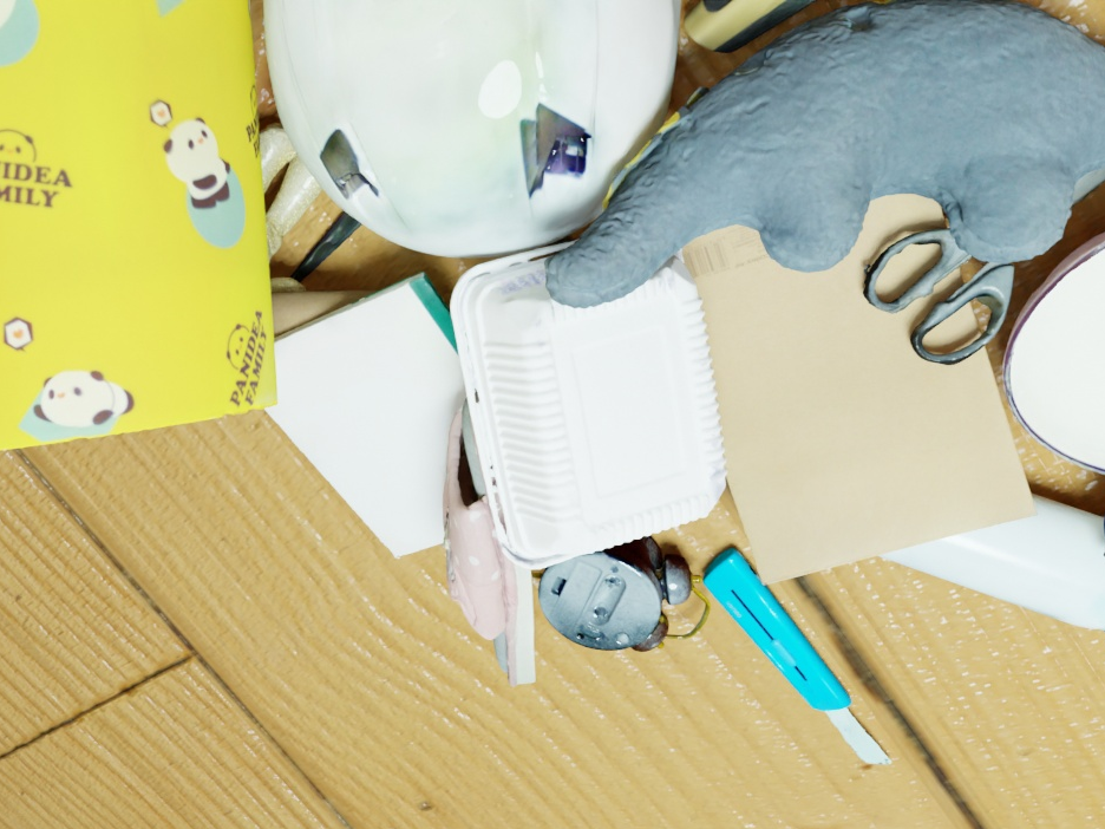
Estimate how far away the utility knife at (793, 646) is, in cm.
74.7
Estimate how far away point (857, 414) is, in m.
0.59
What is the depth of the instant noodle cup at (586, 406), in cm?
57.5
